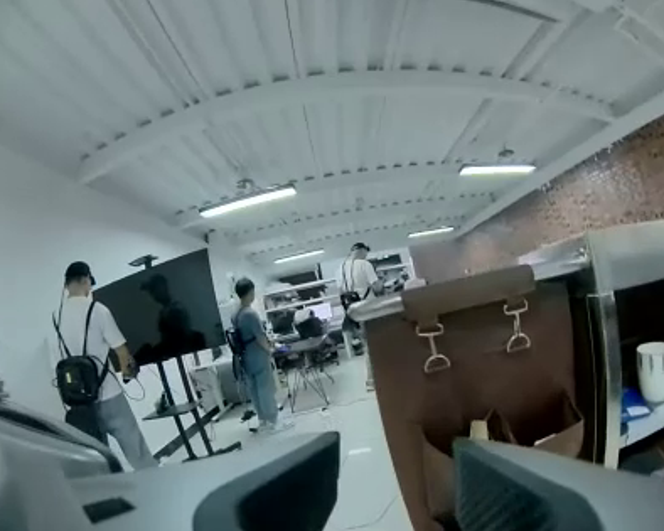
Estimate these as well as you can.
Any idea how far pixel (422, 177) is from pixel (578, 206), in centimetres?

Close to 226.5 centimetres.

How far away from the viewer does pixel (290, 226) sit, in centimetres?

I'd estimate 478.9 centimetres.

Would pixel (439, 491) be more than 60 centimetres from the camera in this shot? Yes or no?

No.

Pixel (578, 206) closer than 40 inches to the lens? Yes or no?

No.

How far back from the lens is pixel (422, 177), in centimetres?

It's 362.2 centimetres away.

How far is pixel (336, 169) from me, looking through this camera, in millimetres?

Roughly 3482 millimetres.

